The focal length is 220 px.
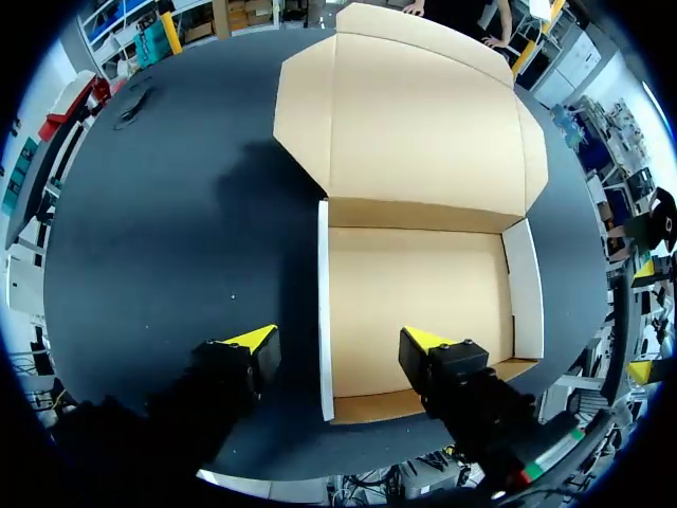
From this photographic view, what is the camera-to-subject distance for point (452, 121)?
5.27 inches

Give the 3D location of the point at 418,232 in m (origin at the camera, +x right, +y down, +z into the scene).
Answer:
(0.066, -0.014, 0.181)

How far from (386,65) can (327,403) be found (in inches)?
8.88

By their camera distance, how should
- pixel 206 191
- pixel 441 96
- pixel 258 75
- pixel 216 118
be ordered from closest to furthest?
pixel 441 96
pixel 206 191
pixel 216 118
pixel 258 75

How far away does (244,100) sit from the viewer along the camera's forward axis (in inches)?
8.13

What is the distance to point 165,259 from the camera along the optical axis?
153 millimetres

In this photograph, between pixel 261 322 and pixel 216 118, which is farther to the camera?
pixel 216 118

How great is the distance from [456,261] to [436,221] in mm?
42

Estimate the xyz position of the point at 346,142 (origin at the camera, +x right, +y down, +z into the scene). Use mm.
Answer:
(4, -68, 131)

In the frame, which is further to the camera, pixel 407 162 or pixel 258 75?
pixel 258 75

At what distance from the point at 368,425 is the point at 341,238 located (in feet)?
0.516

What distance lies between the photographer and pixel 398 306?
0.537ft

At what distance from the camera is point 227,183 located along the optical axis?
17.6 centimetres

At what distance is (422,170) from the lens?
5.54 inches

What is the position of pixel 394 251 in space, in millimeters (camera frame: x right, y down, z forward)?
(43, 2, 174)

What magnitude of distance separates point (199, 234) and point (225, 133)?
0.369 ft

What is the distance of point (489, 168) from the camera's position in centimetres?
14.4

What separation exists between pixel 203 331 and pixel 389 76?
0.238 m

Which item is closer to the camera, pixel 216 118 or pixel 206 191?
pixel 206 191

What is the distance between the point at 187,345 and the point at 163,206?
0.131 m

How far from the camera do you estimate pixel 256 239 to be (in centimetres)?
16.7

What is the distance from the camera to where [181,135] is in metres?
0.186

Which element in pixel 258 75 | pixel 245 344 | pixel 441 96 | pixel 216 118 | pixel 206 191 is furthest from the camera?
pixel 258 75
